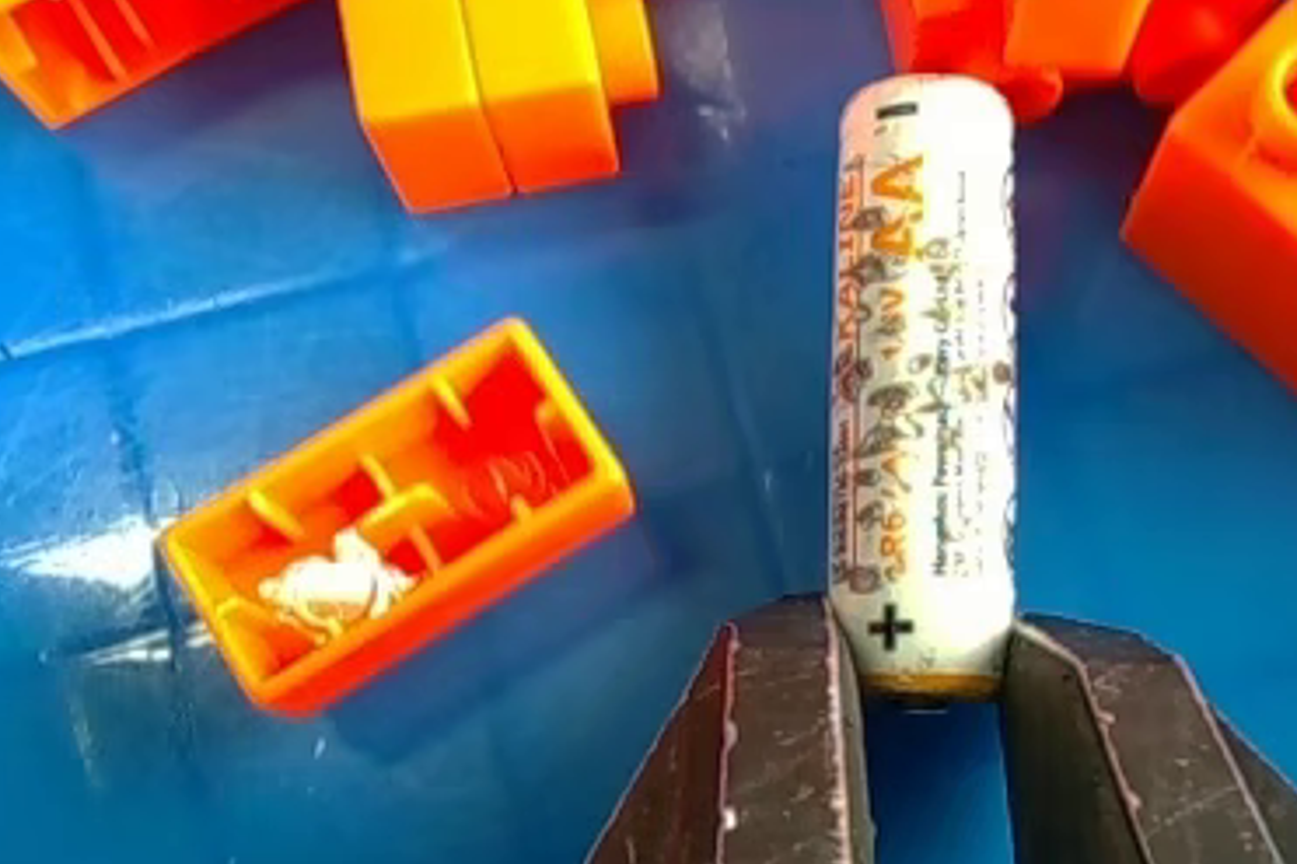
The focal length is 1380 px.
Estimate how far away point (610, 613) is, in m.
0.115
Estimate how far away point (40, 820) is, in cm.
11.1
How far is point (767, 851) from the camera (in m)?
0.072
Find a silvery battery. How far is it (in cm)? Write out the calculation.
Position in the image: (917, 376)
Endpoints: (922, 78), (922, 697)
Apparent size = 697 - 78 = 619 px
True size ≈ 5.1 cm
Distance = focal length · true size / apparent size = 1380 · 5.1 / 619 = 11.4 cm
